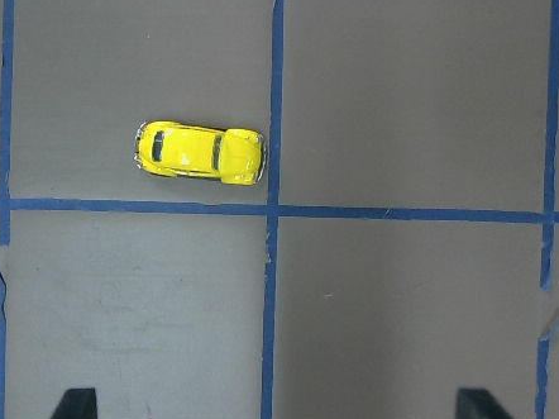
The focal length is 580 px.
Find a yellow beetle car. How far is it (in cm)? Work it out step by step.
Pixel: (170, 148)
Edge pixels: (136, 146), (264, 159)
Apparent size = √((264 − 136)² + (159 − 146)²) = 129 px
True size ≈ 11.3 cm
Distance = focal length × true size / apparent size = 580 × 11.3 / 129 = 50.8 cm
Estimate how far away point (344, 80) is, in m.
0.517
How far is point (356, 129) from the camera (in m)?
0.517
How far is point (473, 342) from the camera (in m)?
0.517
